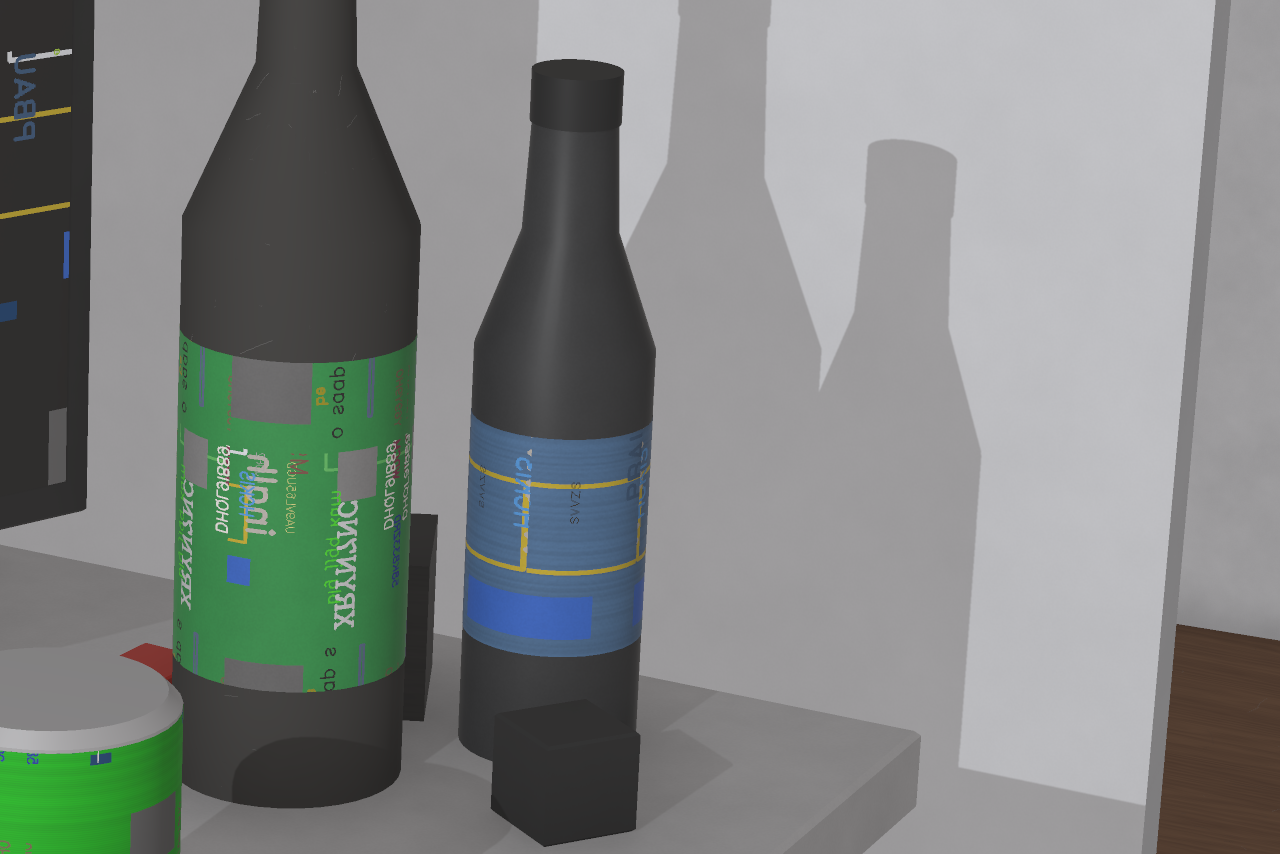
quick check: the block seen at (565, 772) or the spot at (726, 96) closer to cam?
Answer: The block seen at (565, 772).
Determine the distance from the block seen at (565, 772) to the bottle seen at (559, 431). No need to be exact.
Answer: 0.1 m.
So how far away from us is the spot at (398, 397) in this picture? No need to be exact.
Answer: 1.5 m.
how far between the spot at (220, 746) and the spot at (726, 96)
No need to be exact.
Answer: 0.4 m.
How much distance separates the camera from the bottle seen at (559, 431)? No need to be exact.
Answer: 1.6 m.
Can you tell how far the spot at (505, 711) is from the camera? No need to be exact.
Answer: 1.6 m.
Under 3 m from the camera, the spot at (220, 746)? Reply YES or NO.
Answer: YES.
